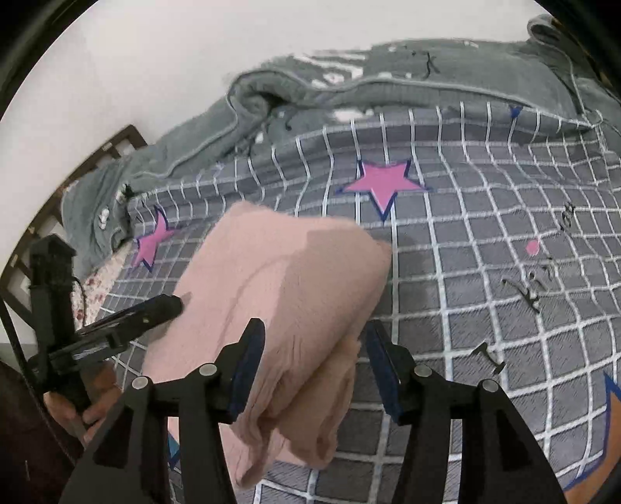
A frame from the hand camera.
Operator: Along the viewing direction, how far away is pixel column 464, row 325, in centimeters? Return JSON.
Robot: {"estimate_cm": 15.7}
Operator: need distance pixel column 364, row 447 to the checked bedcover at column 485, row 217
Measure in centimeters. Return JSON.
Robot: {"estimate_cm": 25.0}
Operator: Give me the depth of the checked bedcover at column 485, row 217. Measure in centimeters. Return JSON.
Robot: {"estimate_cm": 21.2}
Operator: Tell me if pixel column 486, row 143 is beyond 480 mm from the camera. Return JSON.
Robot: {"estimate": false}
